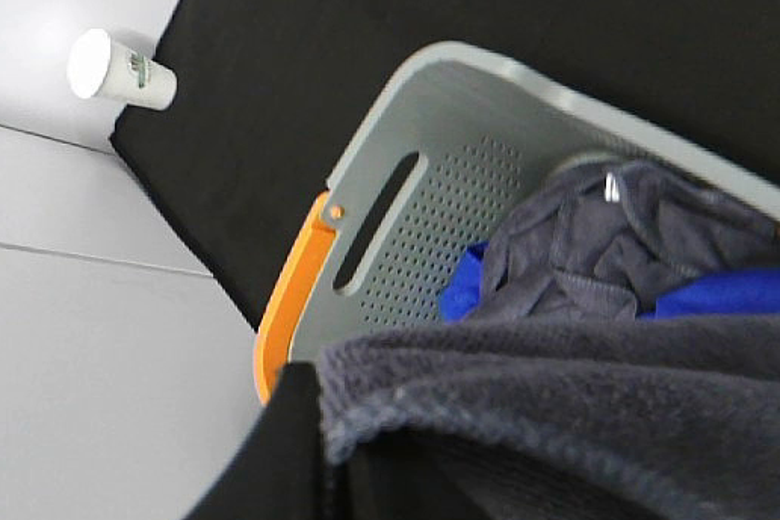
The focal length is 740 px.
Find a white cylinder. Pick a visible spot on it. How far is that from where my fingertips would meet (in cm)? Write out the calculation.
Where the fingertips would meet: at (317, 415), depth ≈ 12.1 cm
White cylinder: at (117, 67), depth ≈ 96.9 cm
Ahead = object depth - fingertip depth = 96.9 - 12.1 = 84.8 cm
Right of the fingertips ≈ -26.0 cm
Down from the fingertips ≈ -22.9 cm
Straight-line distance = sqrt(ahead^2 + right^2 + down^2) = sqrt(84.8^2 + (-26.0)^2 + (-22.9)^2) = 91.6 cm
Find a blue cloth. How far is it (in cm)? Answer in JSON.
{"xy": [729, 289], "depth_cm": 41.9}
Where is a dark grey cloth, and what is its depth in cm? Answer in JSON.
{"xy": [608, 245], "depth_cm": 46.8}
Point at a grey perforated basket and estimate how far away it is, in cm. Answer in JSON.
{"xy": [442, 192], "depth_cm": 51.4}
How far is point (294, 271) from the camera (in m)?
0.477
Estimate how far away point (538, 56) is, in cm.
61.8
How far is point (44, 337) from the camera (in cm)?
60.8
